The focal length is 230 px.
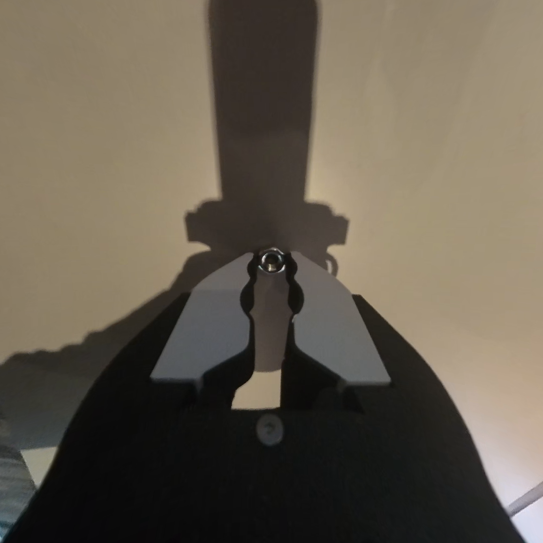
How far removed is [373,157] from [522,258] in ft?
0.40

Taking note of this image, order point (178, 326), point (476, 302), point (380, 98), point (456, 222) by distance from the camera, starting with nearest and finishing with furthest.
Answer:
point (178, 326) → point (380, 98) → point (456, 222) → point (476, 302)

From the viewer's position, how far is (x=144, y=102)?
112 millimetres

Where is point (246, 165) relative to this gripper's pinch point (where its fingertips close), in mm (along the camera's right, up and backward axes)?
(-14, 48, 20)

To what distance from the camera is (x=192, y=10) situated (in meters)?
0.10

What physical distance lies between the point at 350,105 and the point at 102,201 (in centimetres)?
14.4

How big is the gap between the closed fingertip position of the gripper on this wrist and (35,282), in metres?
0.16

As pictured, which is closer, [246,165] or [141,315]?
[246,165]

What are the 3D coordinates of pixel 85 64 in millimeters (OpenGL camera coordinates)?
(-86, 96, -105)

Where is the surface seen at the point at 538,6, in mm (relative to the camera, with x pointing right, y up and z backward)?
(113, 113, -97)

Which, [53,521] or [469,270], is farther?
[469,270]

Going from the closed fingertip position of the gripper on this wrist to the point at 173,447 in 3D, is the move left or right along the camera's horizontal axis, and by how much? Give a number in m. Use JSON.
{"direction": "left", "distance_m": 0.020}

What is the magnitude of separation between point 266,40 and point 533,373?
0.30 m

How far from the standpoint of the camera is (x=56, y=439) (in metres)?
0.23

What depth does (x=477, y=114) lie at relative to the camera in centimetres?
11.4

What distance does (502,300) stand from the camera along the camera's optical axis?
0.16m

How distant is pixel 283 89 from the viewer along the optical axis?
110 millimetres

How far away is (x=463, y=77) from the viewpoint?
0.11 m

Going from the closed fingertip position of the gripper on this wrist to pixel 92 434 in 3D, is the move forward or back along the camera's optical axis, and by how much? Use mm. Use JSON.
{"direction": "back", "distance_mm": 93}

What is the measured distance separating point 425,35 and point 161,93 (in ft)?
0.41

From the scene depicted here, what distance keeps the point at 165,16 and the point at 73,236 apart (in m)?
0.12

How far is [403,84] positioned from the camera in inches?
4.28

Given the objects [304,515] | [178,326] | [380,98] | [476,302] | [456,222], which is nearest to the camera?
[304,515]

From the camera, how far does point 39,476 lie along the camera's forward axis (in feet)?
0.85

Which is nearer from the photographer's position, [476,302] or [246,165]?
[246,165]

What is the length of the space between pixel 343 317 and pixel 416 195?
96 mm

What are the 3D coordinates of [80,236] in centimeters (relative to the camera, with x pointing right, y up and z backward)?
(-11.8, 2.2, -14.0)
